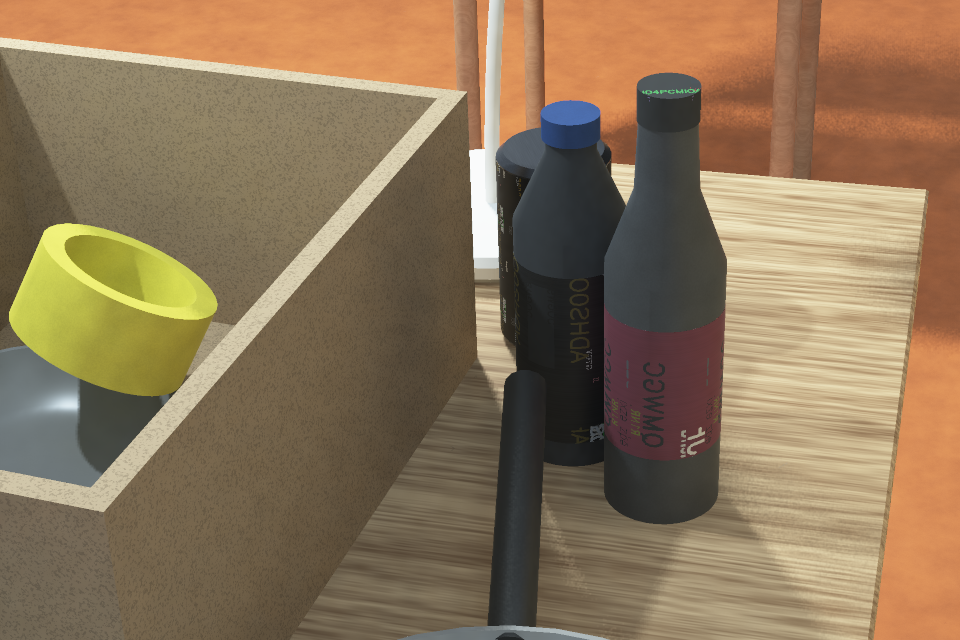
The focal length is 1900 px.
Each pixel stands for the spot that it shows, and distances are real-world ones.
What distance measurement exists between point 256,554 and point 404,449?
0.598 ft

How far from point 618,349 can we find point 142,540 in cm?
28.5

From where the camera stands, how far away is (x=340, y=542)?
954mm

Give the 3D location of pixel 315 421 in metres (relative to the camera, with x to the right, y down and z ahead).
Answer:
(-0.078, 0.048, 0.899)

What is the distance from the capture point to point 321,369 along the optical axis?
0.897 m

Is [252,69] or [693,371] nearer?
[693,371]

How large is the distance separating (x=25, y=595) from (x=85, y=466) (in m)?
0.277

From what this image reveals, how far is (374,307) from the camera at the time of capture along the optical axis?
0.951 meters

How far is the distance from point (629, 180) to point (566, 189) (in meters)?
0.369

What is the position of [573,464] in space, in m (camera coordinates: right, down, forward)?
(0.050, 0.078, 1.023)

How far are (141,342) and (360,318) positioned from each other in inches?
5.14

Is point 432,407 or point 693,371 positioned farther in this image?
point 432,407

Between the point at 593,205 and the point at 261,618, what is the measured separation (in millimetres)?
263

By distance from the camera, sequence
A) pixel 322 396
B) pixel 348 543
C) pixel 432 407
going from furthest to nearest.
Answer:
pixel 432 407 > pixel 348 543 > pixel 322 396

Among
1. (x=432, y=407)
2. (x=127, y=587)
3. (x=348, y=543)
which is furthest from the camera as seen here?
(x=432, y=407)

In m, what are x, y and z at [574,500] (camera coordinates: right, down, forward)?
(0.049, 0.095, 0.997)

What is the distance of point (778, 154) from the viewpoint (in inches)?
88.17

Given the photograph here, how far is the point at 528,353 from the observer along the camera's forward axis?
1.001 meters

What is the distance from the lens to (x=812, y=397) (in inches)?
42.29

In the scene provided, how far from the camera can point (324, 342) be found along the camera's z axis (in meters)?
0.896

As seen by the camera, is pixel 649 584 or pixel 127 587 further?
pixel 649 584

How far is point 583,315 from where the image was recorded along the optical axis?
97.6cm

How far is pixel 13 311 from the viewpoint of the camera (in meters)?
1.014
